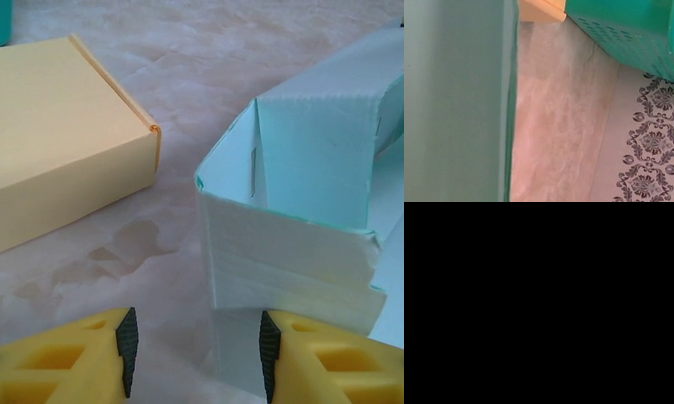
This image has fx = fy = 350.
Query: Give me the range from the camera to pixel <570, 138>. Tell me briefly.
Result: Roughly 40.2 cm from the viewpoint.
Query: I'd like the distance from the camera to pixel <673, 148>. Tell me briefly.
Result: Estimated at 47.0 cm.
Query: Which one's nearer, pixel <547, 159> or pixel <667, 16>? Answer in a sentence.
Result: Pixel <667, 16> is nearer the lens.
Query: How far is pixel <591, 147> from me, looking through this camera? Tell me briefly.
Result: About 47.4 cm.
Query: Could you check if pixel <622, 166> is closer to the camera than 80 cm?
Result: yes
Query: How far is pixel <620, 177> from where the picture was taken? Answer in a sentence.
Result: The camera is 49.0 cm from pixel <620, 177>.
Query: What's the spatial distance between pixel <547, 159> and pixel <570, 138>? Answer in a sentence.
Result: I get 5.6 cm.
